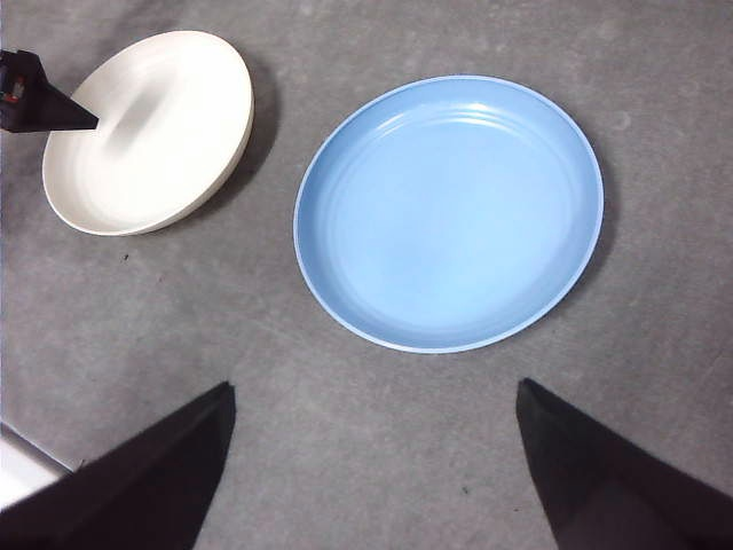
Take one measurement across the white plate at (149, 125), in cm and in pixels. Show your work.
Actual span ~ 19.6 cm
Opposite edges: (64, 221), (235, 50)
Apparent span = sqrt((235 - 64)**2 + (221 - 50)**2) = 242 px
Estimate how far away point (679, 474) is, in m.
0.08
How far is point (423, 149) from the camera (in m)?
0.38
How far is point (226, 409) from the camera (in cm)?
11.6
